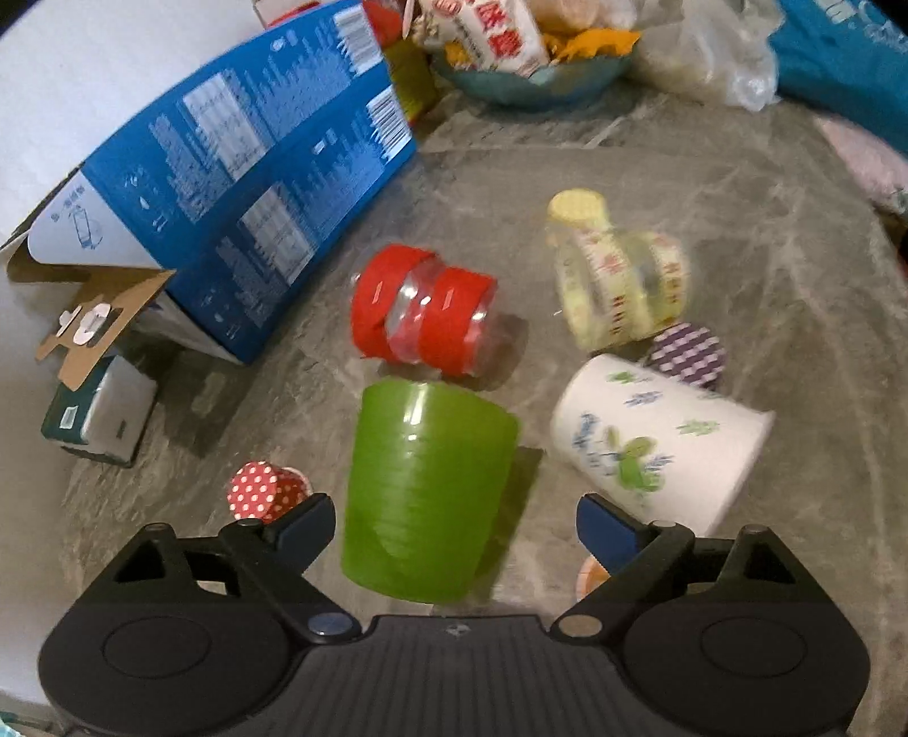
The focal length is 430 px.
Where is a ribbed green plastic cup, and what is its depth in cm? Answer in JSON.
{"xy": [433, 451], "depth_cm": 15.7}
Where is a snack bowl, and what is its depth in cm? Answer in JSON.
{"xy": [566, 83], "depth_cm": 33.2}
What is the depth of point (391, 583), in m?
0.155
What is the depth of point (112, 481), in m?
0.298
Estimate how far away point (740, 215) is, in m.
0.254
